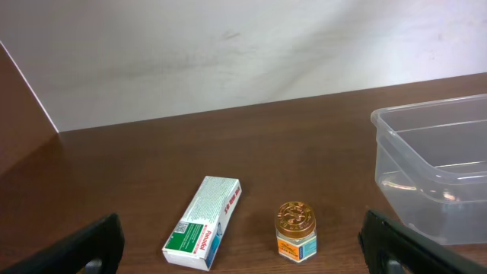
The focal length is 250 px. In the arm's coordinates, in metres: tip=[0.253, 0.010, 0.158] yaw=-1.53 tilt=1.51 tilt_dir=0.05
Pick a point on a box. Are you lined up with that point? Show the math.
Box: at (190, 248)
Where the gripper would land if lowered straight down: below the image
Offset right in the image ≈ -0.076 m
Offset up in the image ≈ 0.096 m
Image right, in the arm's axes = (cos(yaw), sin(yaw)) = (cos(-1.53), sin(-1.53)) = (0.041, -0.999)
Image up, in the arm's axes = (-sin(yaw), cos(yaw)) = (0.999, 0.041)
Move = offset right × image right + offset up × image up = -0.076 × (0.041, -0.999) + 0.096 × (0.999, 0.041) = (0.093, 0.080) m
Target = tip + move = (0.253, 0.010) + (0.093, 0.080) = (0.346, 0.090) m
Length of the move = √(0.093² + 0.080²) = 0.123 m
Lined up (within 0.02 m)? 0.123 ≥ 0.02, so no
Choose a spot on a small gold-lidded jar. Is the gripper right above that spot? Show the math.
Small gold-lidded jar: at (294, 217)
Where the gripper would land if lowered straight down: below the image
Offset right in the image ≈ 0.032 m
Offset up in the image ≈ 0.105 m
Image right, in the arm's axes = (cos(yaw), sin(yaw)) = (cos(-1.53), sin(-1.53)) = (0.041, -0.999)
Image up, in the arm's axes = (-sin(yaw), cos(yaw)) = (0.999, 0.041)
Move = offset right × image right + offset up × image up = 0.032 × (0.041, -0.999) + 0.105 × (0.999, 0.041) = (0.106, -0.028) m
Target = tip + move = (0.253, 0.010) + (0.106, -0.028) = (0.359, -0.018) m
Length of the move = √(0.106² + (-0.028)²) = 0.110 m
Lined up (within 0.02 m)? 0.110 ≥ 0.02, so no
